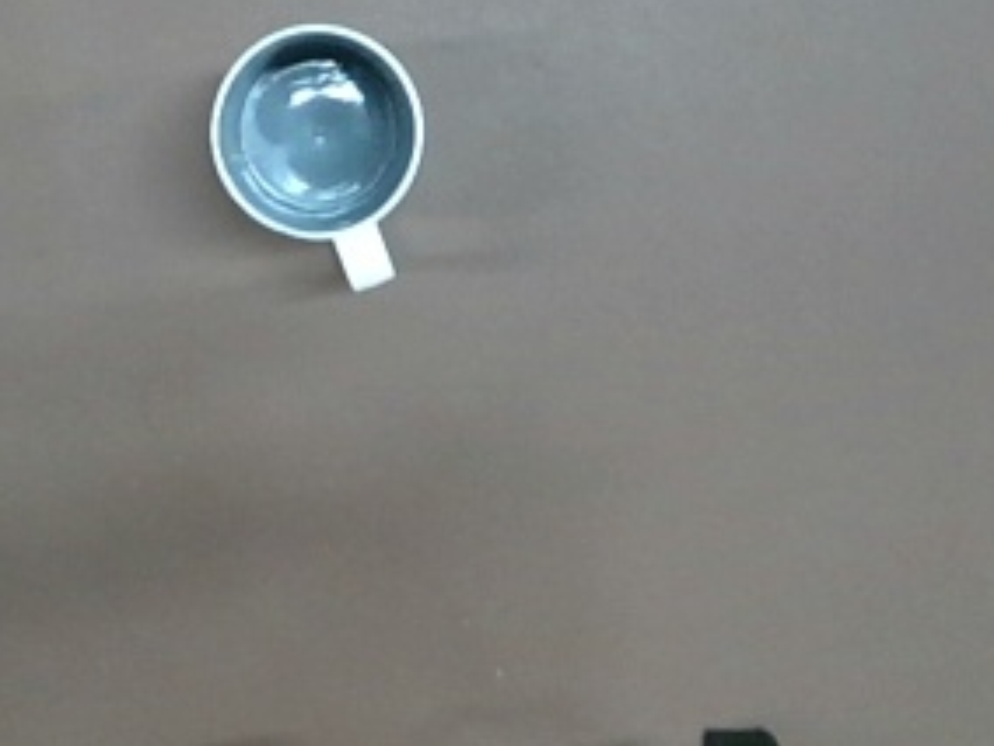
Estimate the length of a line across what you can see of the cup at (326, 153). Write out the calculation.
Real span ≈ 8.8 cm
Opposite edges: (213, 127), (414, 173)
Span in pixels = sqrt((414 - 213)^2 + (173 - 127)^2) = 206 px
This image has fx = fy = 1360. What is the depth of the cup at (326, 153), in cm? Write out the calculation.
Distance from the camera = focal length * real span / span in pixels = 1360 * 8.8 / 206 = 58.1 cm
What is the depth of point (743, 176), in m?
0.63
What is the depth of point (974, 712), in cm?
66.2
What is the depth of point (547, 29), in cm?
62.0
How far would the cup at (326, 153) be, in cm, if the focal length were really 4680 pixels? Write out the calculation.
Distance from the camera = focal length * real span / span in pixels = 4680 * 8.8 / 206 = 199.9 cm
